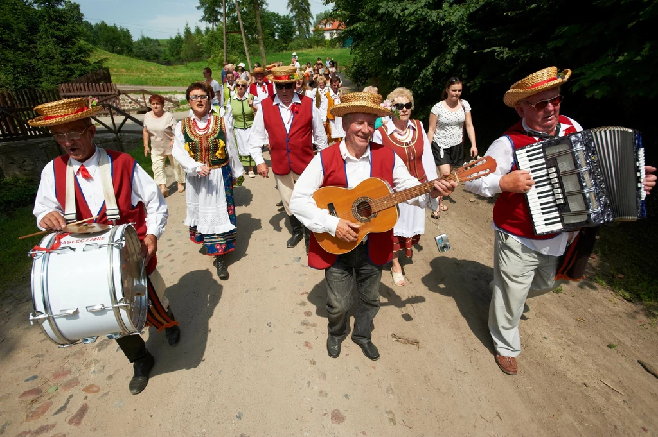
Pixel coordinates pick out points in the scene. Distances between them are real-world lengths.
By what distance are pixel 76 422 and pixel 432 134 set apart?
18.1 ft

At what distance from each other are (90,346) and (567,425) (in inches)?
172

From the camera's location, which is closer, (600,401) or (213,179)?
(600,401)

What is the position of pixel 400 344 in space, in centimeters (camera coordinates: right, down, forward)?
(72, 128, 352)

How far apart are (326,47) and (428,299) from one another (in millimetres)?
63404

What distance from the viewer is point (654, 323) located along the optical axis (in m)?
3.63

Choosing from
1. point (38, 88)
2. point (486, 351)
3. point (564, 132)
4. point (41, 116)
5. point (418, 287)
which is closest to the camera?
point (41, 116)

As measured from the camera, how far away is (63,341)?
2342mm

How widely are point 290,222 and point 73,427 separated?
363 centimetres

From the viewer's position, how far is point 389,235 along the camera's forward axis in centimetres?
296

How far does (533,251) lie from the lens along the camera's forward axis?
286cm

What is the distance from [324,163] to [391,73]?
8864mm

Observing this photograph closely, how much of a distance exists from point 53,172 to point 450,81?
4.96 metres

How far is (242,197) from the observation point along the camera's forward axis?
7.34 meters

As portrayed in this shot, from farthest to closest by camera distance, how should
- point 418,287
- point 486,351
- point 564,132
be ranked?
point 418,287, point 486,351, point 564,132

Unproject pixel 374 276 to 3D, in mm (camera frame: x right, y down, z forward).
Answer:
(398, 508, 3062)

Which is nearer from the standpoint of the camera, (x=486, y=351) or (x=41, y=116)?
(x=41, y=116)

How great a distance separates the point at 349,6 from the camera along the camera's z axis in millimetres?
14156

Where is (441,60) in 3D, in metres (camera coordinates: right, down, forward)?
(2.63, -3.68, 8.12)

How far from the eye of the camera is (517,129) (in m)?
2.82

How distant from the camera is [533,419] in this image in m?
2.76

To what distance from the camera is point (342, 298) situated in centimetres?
308
